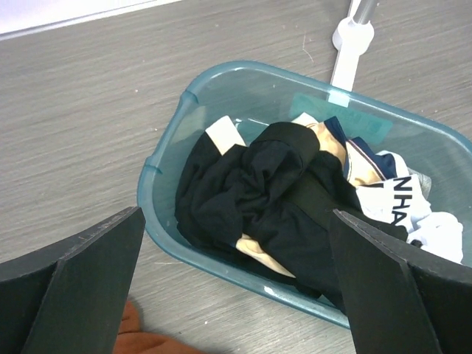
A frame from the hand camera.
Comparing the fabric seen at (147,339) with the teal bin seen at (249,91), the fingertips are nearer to the fabric.
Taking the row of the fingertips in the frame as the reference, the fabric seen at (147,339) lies below it.
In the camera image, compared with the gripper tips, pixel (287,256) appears lower.
